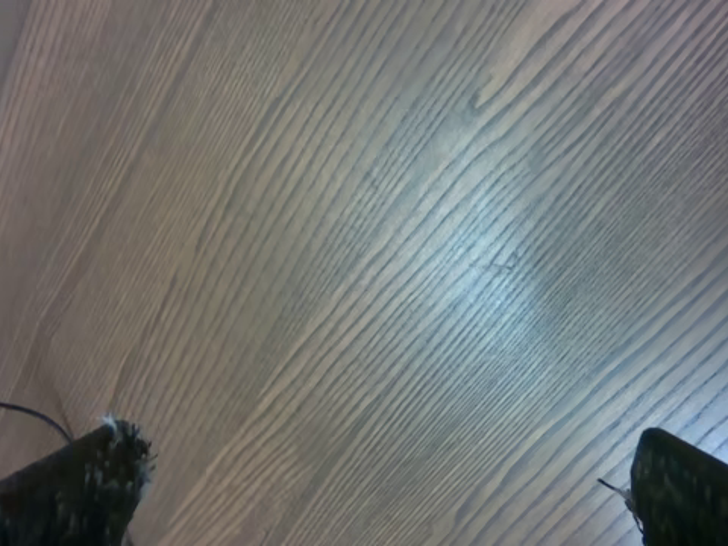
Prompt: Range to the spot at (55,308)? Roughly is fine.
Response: Roughly 48 centimetres

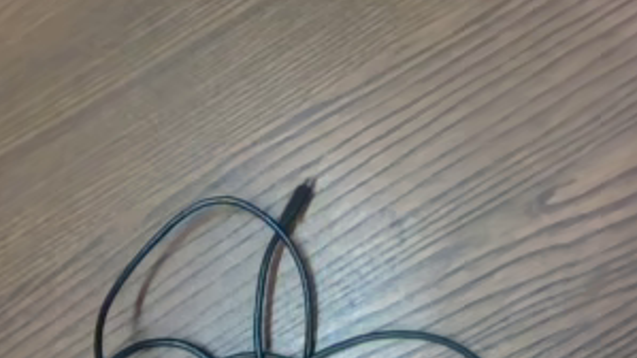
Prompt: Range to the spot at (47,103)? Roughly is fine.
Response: Roughly 47 centimetres

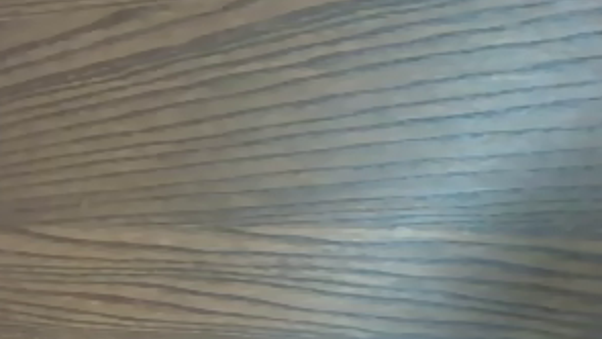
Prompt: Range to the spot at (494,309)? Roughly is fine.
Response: Roughly 31 centimetres

